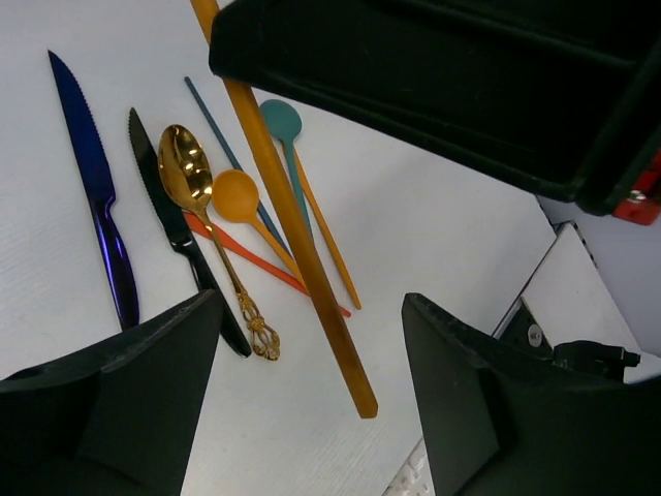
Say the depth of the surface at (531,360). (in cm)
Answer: 8.5 cm
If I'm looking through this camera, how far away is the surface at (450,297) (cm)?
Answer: 46.0 cm
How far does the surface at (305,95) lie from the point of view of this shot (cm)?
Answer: 8.3 cm
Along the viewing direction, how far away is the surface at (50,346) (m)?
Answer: 0.264 m
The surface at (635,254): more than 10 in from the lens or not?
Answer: yes
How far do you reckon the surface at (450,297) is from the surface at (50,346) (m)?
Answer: 0.380 m
